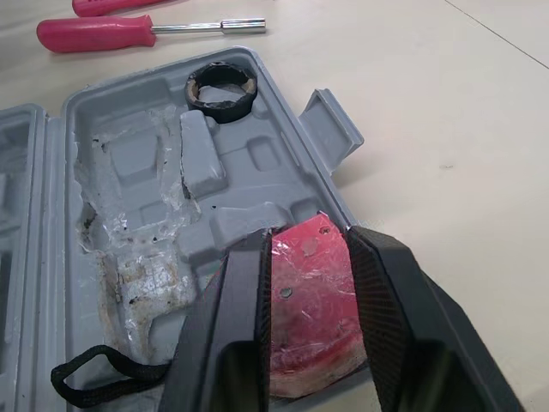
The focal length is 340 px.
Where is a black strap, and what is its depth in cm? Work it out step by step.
Position in the image: (147, 377)
Endpoints: (102, 345), (118, 397)
Size in the image = sqrt((118 - 102)**2 + (397 - 345)**2) = 54 px
Physical size ~ 1.9 cm
Depth = focal length * physical size / size in the image = 340 * 1.9 / 54 = 12.0 cm
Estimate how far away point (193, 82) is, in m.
0.21
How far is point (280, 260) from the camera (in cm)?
13.2
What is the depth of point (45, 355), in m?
0.13
